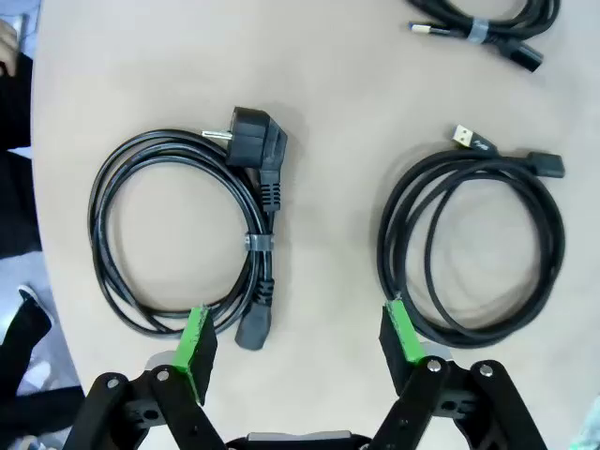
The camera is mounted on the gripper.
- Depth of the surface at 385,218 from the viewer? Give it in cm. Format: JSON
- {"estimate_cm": 21.7}
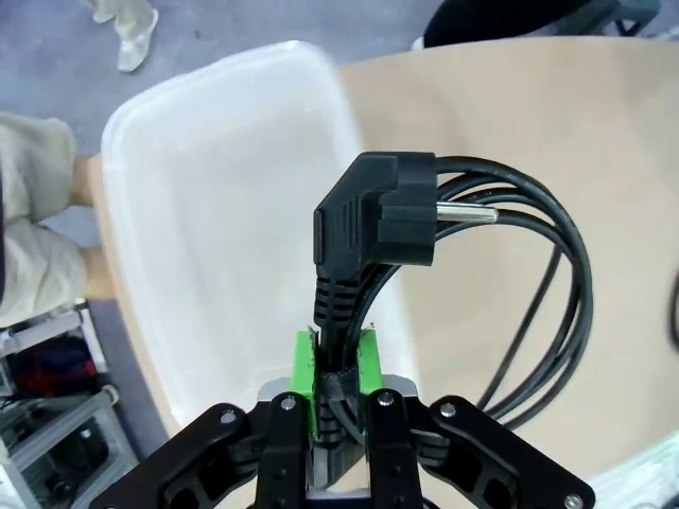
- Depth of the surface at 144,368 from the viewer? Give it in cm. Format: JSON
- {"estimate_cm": 42.8}
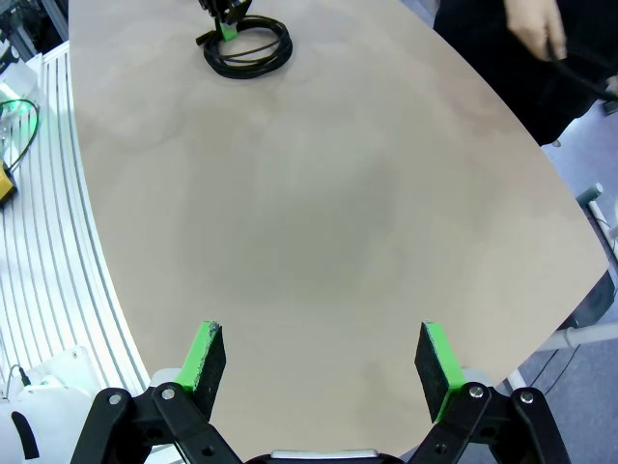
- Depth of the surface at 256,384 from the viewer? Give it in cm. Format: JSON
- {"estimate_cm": 31.9}
